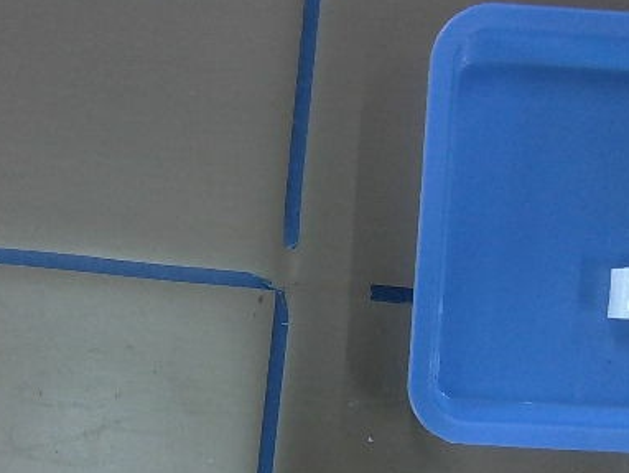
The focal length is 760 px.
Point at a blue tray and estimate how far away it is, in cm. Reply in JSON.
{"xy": [600, 142], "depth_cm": 49.3}
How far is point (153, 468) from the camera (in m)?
0.50
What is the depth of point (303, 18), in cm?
48.5
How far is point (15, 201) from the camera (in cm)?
49.0
